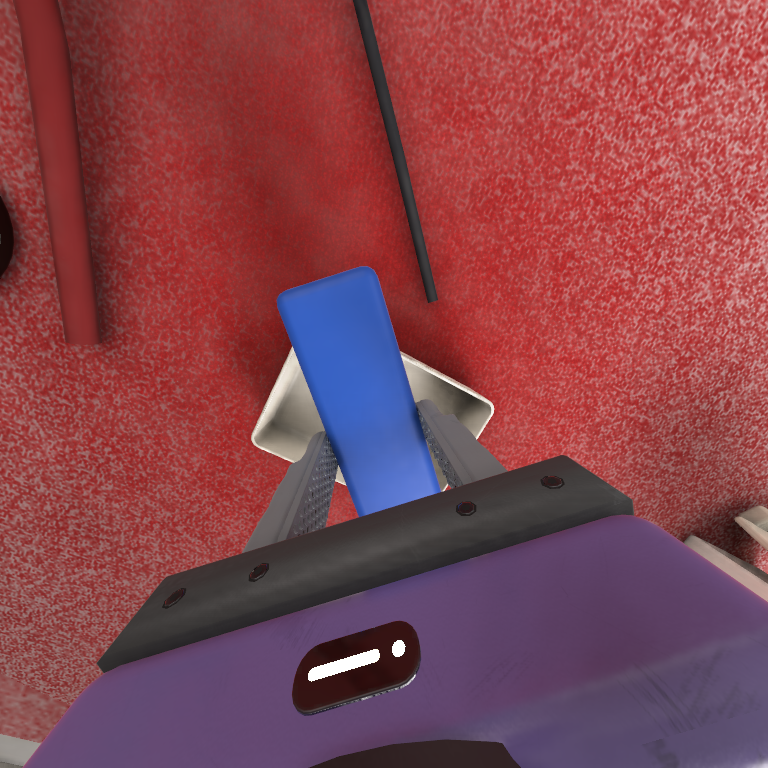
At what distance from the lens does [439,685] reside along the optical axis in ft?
0.114

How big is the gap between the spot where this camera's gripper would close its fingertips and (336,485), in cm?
15.3

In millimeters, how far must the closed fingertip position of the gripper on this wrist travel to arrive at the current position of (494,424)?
172

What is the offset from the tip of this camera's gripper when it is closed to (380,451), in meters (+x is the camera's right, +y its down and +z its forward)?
(0.003, 0.010, -0.012)

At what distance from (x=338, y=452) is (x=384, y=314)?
8.9 centimetres

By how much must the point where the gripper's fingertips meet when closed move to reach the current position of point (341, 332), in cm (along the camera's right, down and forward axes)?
(-1.9, -6.1, -3.0)

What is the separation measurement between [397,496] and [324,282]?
0.139 m

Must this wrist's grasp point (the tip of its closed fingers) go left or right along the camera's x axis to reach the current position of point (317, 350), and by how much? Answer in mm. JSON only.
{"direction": "left", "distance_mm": 33}

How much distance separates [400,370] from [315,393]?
52 mm

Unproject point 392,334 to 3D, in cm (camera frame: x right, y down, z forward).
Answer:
(0.5, -2.9, 15.8)

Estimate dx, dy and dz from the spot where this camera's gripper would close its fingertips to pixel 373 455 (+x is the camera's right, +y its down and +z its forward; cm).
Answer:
(-0.1, 1.3, -1.2)

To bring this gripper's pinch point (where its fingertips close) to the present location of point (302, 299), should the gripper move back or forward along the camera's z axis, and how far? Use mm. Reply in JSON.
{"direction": "back", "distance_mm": 35}

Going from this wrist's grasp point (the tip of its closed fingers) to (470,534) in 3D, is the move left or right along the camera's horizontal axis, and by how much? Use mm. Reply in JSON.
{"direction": "right", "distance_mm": 23}

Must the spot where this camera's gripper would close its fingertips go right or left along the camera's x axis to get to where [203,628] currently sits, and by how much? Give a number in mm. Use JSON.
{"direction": "left", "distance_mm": 31}

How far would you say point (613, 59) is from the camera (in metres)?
0.230

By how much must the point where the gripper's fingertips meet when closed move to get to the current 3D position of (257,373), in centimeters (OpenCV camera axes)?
(-12.1, -4.3, 8.9)

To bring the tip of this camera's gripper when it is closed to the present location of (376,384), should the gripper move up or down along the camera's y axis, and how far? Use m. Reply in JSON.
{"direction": "up", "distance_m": 0.032}

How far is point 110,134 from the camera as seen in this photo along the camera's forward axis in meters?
0.222

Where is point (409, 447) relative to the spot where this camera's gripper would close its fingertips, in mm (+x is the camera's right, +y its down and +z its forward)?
(21, 8, -11)

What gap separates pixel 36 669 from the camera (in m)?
0.336
